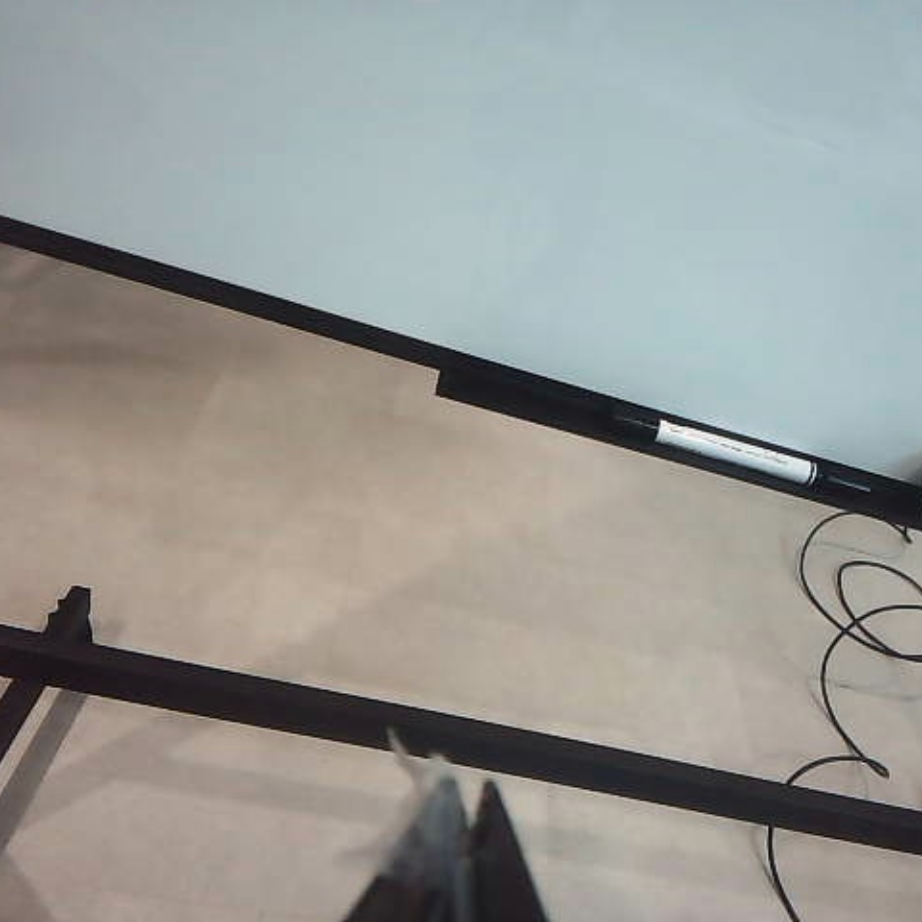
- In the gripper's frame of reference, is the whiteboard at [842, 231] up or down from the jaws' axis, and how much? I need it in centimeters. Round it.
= 4 down
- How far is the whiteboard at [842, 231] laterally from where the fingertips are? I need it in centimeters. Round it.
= 16 right
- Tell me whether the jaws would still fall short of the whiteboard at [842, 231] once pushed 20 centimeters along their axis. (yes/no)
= yes
